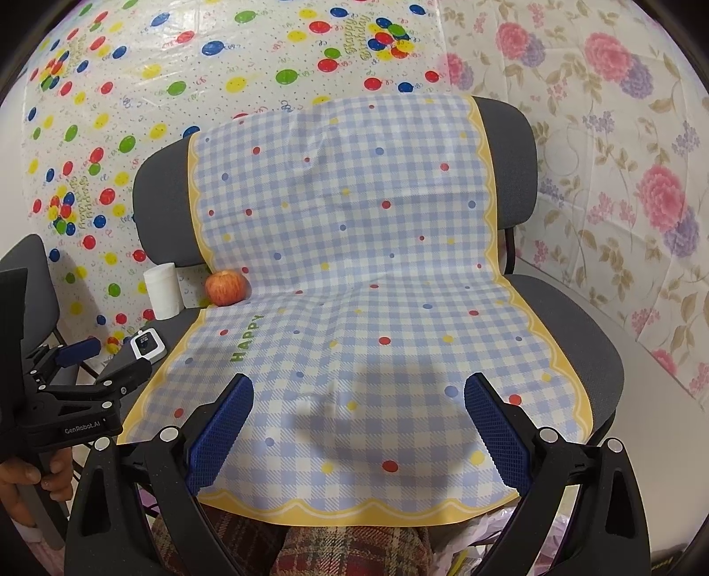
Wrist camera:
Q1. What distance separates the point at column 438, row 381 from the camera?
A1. 284 millimetres.

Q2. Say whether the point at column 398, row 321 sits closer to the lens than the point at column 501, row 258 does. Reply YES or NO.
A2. YES.

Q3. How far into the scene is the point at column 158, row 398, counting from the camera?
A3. 288 millimetres.

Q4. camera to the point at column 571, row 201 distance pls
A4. 413 millimetres.

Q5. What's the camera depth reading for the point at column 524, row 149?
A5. 394 millimetres.

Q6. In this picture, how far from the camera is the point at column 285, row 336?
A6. 367 millimetres.

